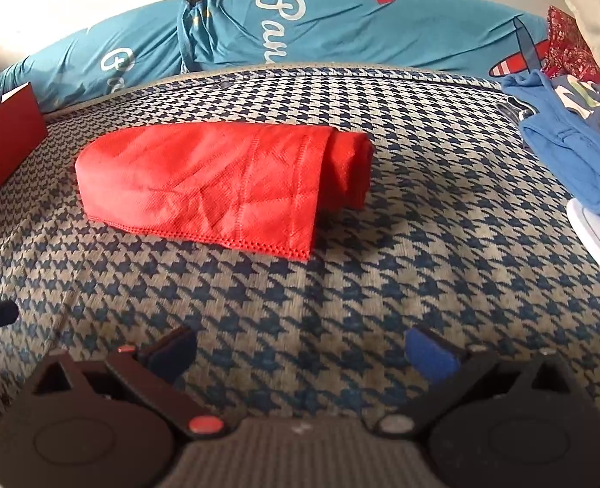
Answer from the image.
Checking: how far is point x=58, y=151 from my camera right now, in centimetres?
approx. 39.5 cm
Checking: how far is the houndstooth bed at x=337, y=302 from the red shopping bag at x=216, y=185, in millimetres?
approx. 110 mm
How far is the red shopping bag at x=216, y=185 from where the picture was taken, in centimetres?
approx. 20.9 cm
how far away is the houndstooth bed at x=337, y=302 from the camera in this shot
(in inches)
approx. 7.7 in
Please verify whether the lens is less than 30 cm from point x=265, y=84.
no
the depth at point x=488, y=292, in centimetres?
approx. 19.2 cm
